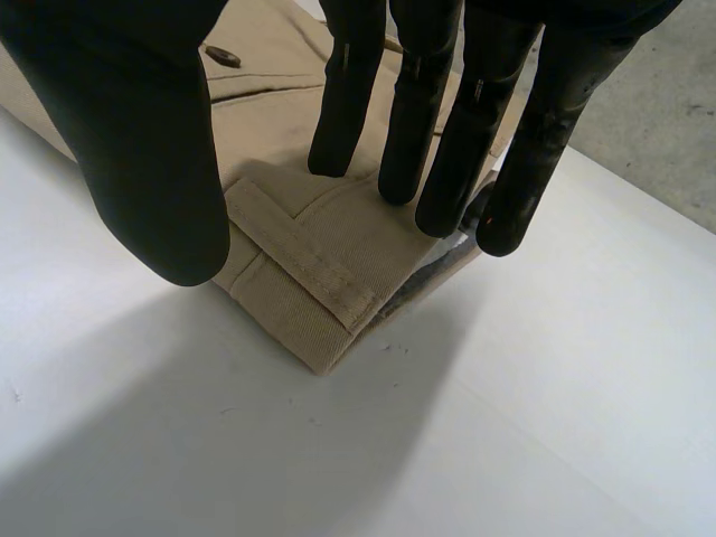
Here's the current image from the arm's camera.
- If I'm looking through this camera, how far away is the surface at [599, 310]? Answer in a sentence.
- Measured from the camera, the surface at [599, 310] is 24 centimetres away.
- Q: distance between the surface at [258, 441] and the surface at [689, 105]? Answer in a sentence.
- The surface at [258, 441] and the surface at [689, 105] sit about 63 centimetres from each other.
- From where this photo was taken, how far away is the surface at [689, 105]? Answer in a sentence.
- The surface at [689, 105] has a depth from the camera of 52 centimetres.
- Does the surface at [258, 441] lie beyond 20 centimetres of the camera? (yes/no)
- No.
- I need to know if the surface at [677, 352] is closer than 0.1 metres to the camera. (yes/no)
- No.
